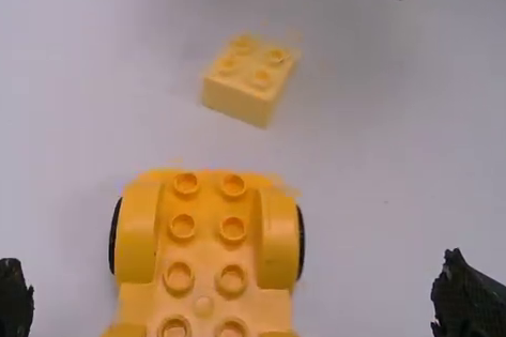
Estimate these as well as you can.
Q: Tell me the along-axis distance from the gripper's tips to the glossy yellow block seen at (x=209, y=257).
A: 31 mm from the fingertips.
